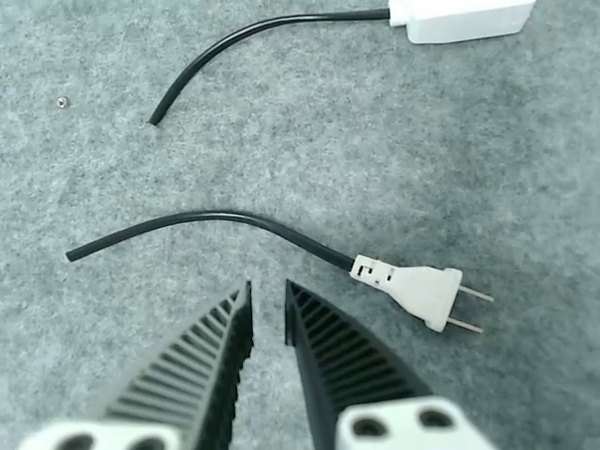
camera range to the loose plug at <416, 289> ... 5.4 inches
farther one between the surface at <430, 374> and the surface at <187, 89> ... the surface at <187, 89>
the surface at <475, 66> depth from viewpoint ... 6.3 inches
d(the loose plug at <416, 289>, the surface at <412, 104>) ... 2.8 inches
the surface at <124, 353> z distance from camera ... 6.2 inches
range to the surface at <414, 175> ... 6.2 inches
